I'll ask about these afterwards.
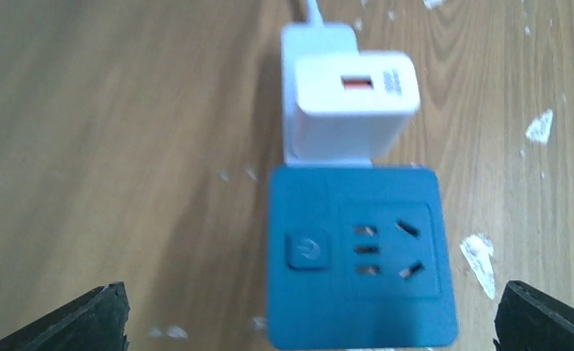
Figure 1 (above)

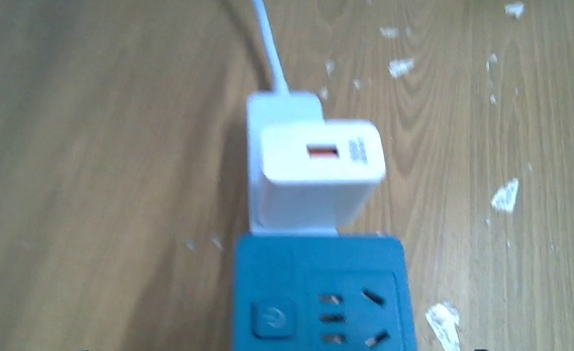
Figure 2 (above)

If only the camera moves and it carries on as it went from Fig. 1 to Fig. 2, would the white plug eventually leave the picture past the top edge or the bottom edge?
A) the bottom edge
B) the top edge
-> A) the bottom edge
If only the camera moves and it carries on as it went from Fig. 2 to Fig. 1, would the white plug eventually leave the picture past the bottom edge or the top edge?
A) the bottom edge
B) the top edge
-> B) the top edge
